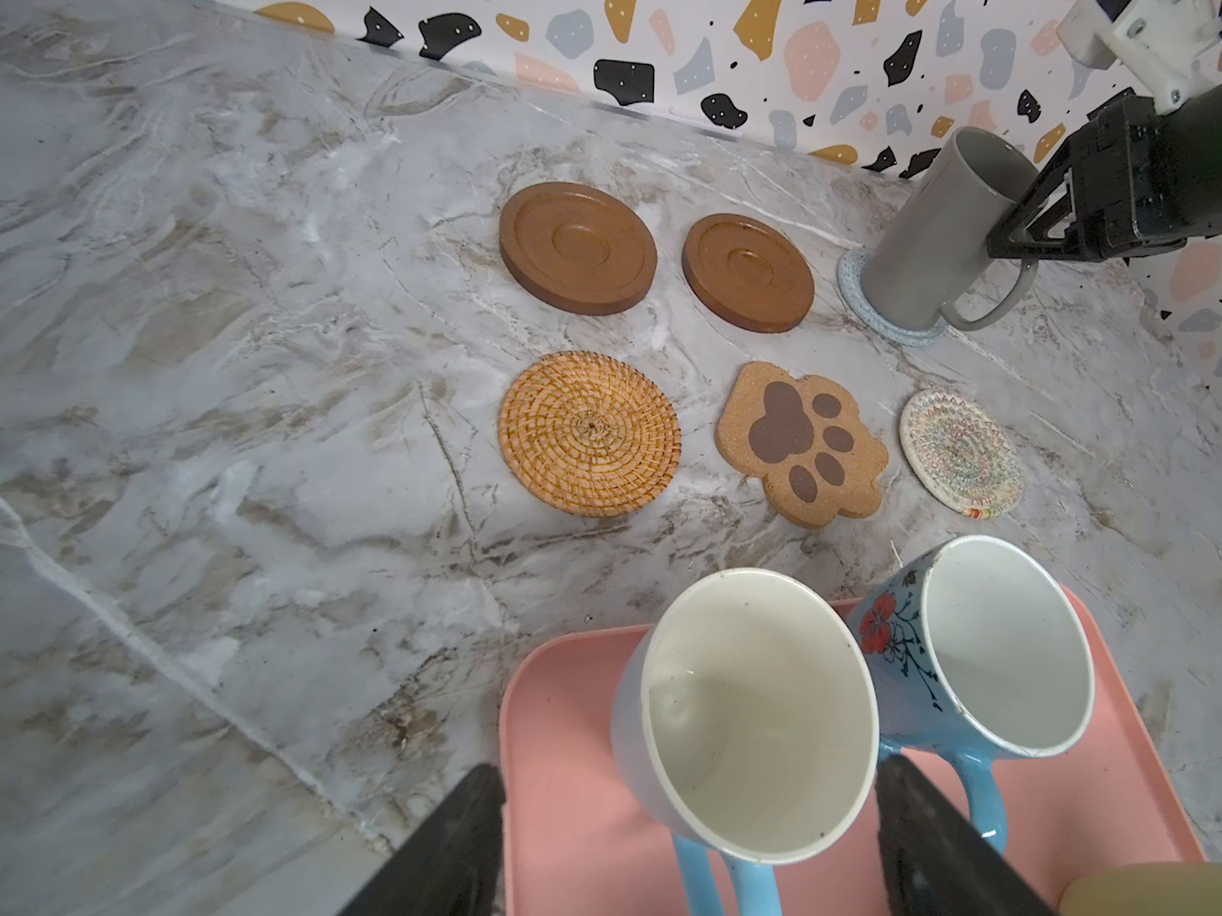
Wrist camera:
Operator: Is the width of the rattan coaster at (587, 429) larger than 0.3 meters?
A) Yes
B) No
Robot: B)
Operator: From the camera's point of view, does the flowered light blue mug need to move closer or farther to get to the grey-blue woven coaster at (852, 300)?
A) farther
B) closer
Robot: A)
Operator: Given that the rattan coaster at (587, 429) won't move, must the flowered light blue mug go left or right to reach it?
A) left
B) right
Robot: A)
Operator: The grey-blue woven coaster at (852, 300) doesn't move. Which way, right or left, does the rattan coaster at (587, 429) need to travel in the image to reach it?
A) right
B) left
Robot: A)
Operator: in the picture, is the rattan coaster at (587, 429) down or up relative to the flowered light blue mug?
A) up
B) down
Robot: A)
Operator: Image-space vertical direction of the flowered light blue mug relative to the grey-blue woven coaster at (852, 300): up or down?
A) down
B) up
Robot: A)
